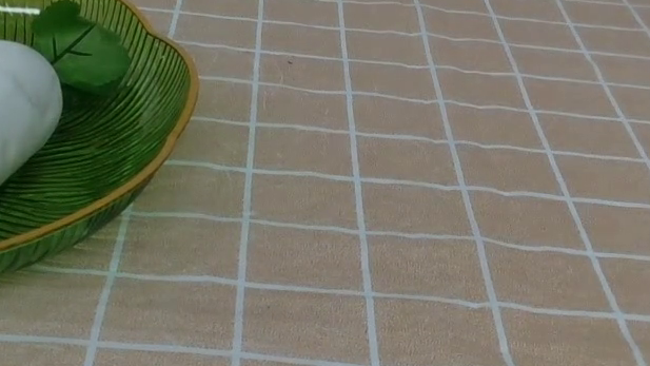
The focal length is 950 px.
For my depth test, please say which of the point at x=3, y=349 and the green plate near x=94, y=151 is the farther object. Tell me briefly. The green plate near x=94, y=151, I'd say.
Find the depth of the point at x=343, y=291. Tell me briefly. It's roughly 36.4 cm from the lens.
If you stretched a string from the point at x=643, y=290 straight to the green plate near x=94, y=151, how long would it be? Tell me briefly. That's roughly 23.4 cm.
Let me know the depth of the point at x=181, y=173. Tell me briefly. It's about 41.6 cm away.
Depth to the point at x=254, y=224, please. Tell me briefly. The point at x=254, y=224 sits about 39.3 cm away.
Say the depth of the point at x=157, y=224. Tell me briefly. The camera is 38.4 cm from the point at x=157, y=224.
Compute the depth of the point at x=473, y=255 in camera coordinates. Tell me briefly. Around 39.6 cm.
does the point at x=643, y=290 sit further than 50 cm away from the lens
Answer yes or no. no
